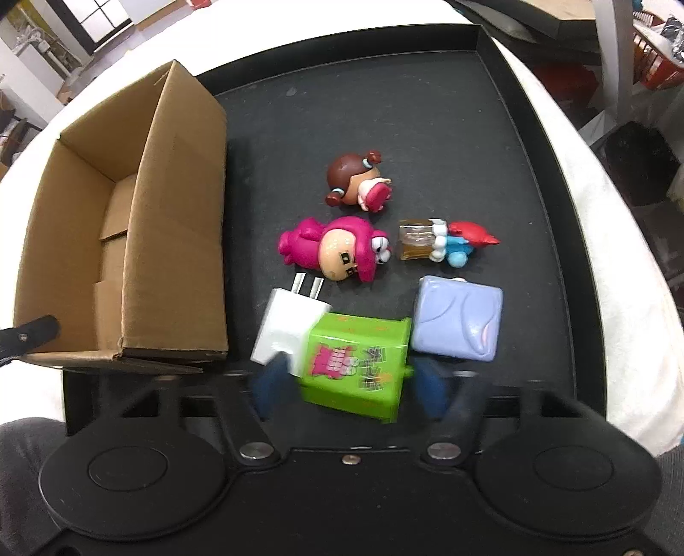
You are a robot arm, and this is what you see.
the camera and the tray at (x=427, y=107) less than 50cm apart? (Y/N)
Y
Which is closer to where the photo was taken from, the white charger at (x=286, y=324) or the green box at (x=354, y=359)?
The green box
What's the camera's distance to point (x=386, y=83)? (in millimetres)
Approx. 236mm
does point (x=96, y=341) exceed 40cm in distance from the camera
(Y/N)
N
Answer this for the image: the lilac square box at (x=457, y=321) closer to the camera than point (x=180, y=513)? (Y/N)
N
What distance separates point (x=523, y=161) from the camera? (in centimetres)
Approx. 20.3cm
